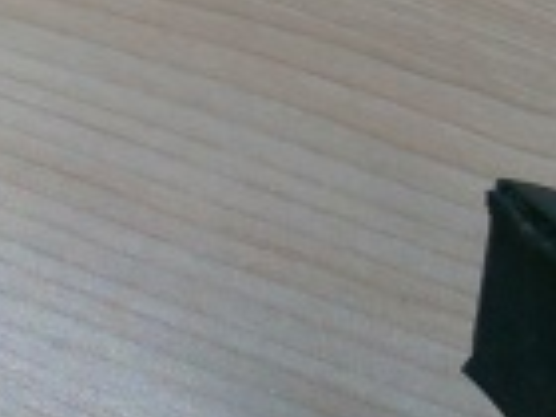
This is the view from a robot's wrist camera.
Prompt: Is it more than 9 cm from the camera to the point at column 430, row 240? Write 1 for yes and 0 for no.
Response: 1

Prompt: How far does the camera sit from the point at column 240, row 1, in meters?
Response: 0.182 m

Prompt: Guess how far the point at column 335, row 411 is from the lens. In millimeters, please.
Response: 143 mm

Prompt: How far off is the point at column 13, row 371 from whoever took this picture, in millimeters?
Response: 139 mm

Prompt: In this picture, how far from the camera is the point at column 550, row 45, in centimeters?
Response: 18.6 cm

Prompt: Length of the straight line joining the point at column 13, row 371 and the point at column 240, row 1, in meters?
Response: 0.090 m

